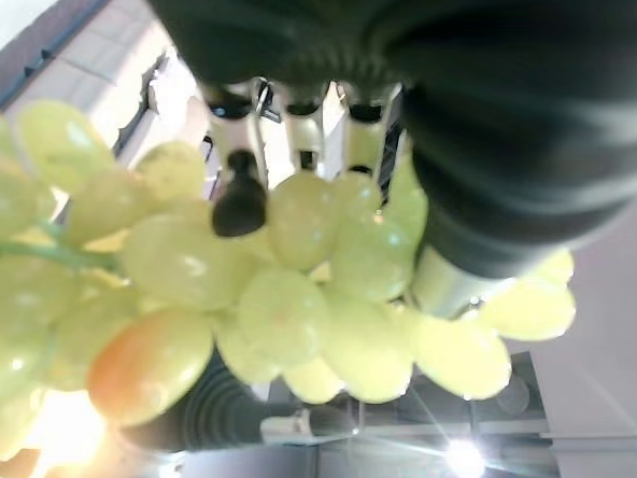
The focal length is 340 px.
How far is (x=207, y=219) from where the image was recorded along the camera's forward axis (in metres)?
0.098

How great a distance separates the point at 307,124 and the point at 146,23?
7.129ft

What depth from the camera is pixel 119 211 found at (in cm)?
12.4

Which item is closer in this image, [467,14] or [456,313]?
[467,14]

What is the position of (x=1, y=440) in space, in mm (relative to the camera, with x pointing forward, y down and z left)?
(87, 54, 85)

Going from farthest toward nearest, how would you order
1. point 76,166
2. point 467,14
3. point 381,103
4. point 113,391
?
point 76,166, point 381,103, point 113,391, point 467,14

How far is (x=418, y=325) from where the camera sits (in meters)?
0.099

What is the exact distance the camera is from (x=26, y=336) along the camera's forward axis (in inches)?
3.77

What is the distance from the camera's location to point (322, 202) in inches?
3.98

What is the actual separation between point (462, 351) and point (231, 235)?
0.245ft

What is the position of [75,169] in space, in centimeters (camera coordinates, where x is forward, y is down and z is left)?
(13.1, -2.6, 9.2)

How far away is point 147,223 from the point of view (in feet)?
0.316

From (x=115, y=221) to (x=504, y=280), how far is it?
0.414ft

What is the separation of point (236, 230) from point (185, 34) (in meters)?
0.045

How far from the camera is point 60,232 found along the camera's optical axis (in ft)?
0.403

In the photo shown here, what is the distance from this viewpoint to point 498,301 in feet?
0.318

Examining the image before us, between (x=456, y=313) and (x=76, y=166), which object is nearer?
(x=456, y=313)

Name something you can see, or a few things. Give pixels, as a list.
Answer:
- grapes (301, 296)
